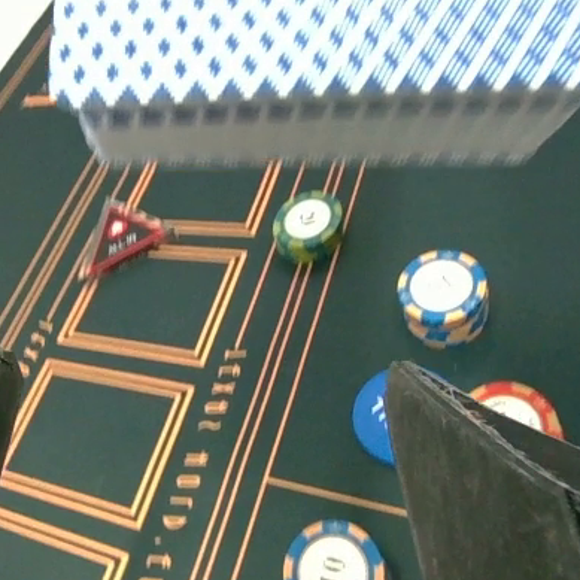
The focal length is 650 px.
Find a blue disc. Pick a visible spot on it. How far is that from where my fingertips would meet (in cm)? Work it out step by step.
Where the fingertips would meet: at (197, 373), depth ≈ 14.9 cm
Blue disc: at (370, 427), depth ≈ 29.9 cm
Ahead = object depth - fingertip depth = 29.9 - 14.9 = 15.0 cm
Right of the fingertips ≈ 7.5 cm
Down from the fingertips ≈ 4.2 cm
Total distance = √(ahead² + right² + down²) = √(15.0² + 7.5² + 4.2²) = 17.3 cm
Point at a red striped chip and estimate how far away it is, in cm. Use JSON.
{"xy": [524, 400], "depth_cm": 26.8}
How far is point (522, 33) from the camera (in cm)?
7.0
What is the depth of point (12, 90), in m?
0.619
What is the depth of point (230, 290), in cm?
38.1
